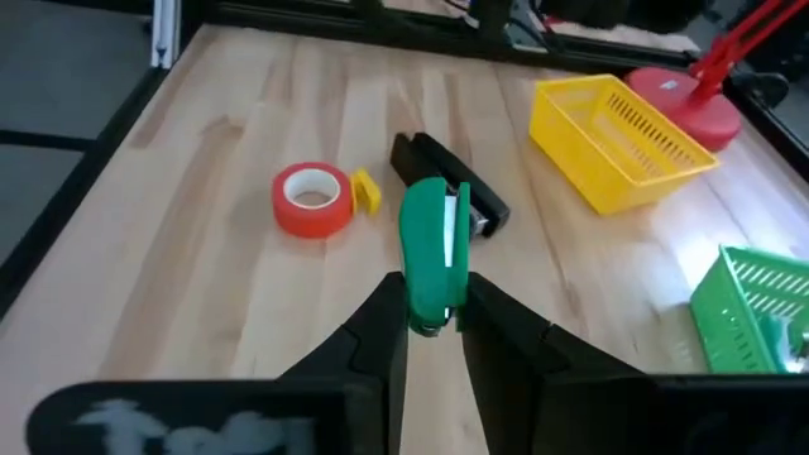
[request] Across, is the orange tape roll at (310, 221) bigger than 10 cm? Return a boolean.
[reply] False
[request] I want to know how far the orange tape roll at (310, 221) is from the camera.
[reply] 30.6 cm.
